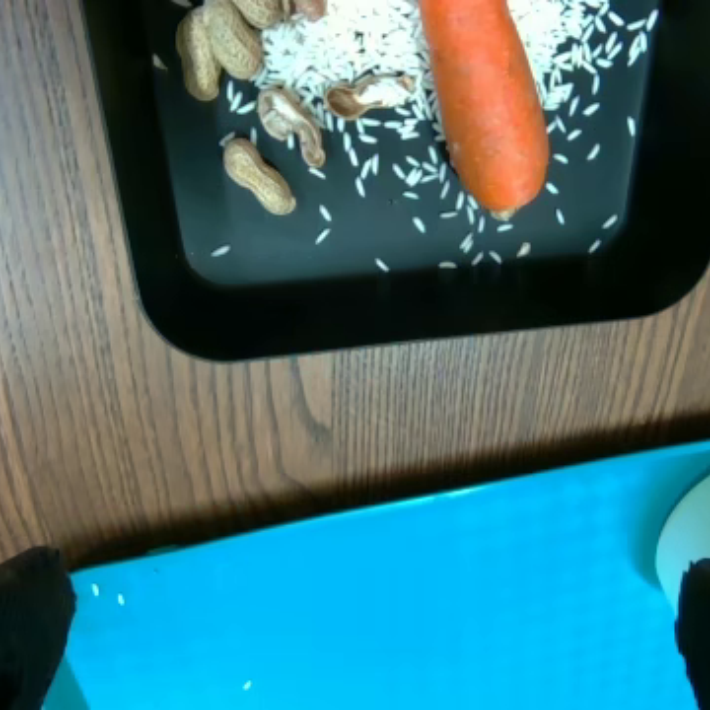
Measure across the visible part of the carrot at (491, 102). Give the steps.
Real size ≈ 2.9 cm
Edges: (442, 112), (537, 94)
Size in the image = √((537 - 442)² + (112 - 94)²) = 97 px
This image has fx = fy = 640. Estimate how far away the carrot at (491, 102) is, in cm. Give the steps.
Distance = focal length × real size / size in the image = 640 × 2.9 / 97 = 19.1 cm
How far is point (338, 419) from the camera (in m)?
0.263
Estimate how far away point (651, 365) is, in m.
0.282
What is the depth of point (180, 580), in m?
0.282
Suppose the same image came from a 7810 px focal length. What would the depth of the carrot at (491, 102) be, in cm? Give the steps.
Distance = focal length × real size / size in the image = 7810 × 2.9 / 97 = 233.5 cm
